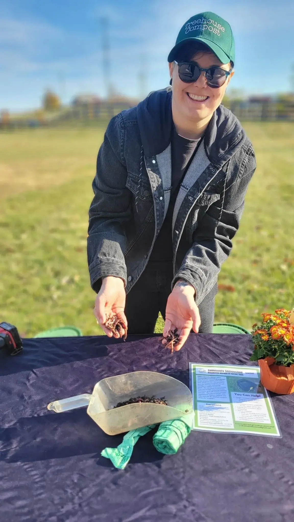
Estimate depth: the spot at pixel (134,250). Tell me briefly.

1.73 meters.

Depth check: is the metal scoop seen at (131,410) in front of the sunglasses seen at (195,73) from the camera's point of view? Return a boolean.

True

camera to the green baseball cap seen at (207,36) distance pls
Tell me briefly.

That's 1.37 meters.

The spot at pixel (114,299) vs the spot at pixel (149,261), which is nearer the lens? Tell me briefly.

The closer one is the spot at pixel (114,299).

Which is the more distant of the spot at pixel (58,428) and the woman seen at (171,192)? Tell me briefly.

The woman seen at (171,192) is more distant.

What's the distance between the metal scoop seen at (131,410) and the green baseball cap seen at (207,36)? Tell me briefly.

They're about 0.99 meters apart.

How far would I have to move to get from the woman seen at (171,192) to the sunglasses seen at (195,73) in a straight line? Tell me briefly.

Around 0.38 meters, point to point.

